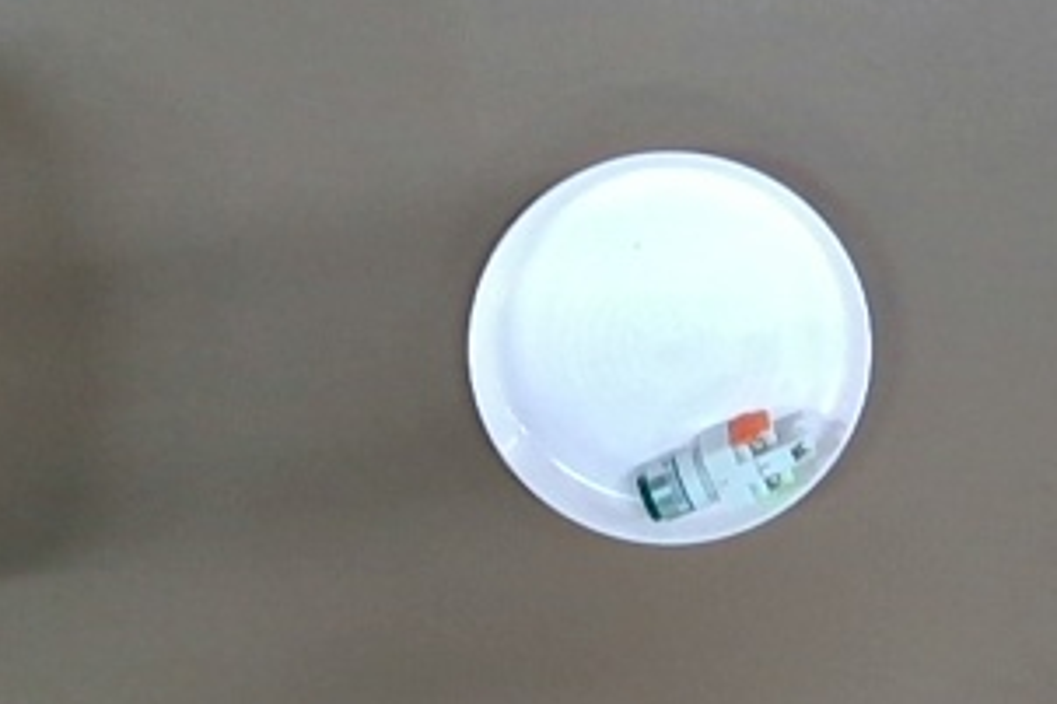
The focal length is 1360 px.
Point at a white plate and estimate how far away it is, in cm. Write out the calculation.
Pixel: (673, 292)
Edges: (470, 348), (869, 348)
Apparent size = 869 - 470 = 399 px
Real size ≈ 18.4 cm
Depth = focal length × real size / apparent size = 1360 × 18.4 / 399 = 62.7 cm
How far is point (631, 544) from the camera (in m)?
0.66
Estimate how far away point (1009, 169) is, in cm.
62.4
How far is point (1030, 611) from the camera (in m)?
0.67
